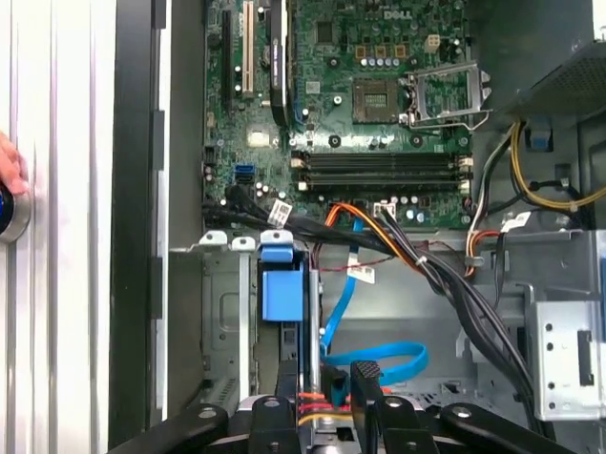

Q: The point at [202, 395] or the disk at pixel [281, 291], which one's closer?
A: disk at pixel [281, 291]
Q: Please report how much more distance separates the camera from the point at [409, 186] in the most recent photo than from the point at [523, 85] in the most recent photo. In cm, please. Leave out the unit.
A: 5.0
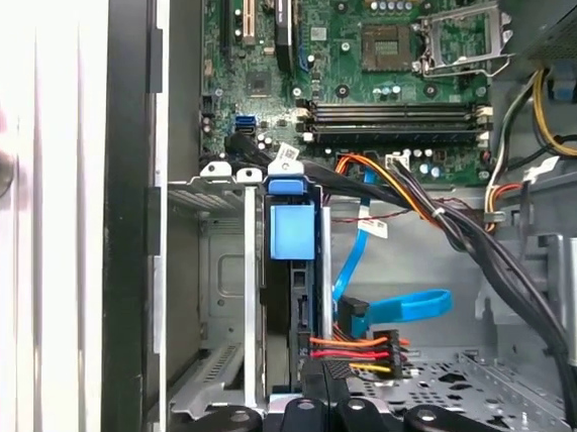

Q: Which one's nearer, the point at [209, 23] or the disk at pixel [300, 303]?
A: disk at pixel [300, 303]
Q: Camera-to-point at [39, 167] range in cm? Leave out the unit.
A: 36.6
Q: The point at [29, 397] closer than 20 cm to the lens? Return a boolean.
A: false
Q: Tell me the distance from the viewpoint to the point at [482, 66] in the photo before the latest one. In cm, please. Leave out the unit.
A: 33.9
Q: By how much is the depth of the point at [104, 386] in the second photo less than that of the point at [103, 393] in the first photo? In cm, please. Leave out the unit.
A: 17.9
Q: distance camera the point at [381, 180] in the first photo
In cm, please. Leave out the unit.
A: 33.5
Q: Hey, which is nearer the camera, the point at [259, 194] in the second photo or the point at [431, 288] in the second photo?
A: point at [259, 194] in the second photo
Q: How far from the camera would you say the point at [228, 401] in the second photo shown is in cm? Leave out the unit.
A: 20.7
